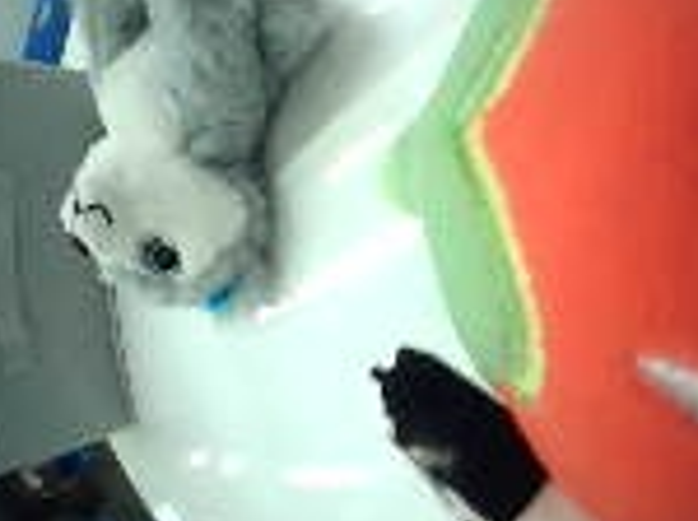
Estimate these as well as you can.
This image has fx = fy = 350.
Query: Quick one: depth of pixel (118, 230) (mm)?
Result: 105 mm
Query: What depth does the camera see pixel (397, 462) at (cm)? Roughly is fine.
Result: 12 cm
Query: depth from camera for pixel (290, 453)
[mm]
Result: 158 mm
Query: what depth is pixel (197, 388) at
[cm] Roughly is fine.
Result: 21 cm
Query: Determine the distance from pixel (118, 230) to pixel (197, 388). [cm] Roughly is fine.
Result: 14 cm
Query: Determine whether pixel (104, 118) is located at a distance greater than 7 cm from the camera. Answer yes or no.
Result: Yes
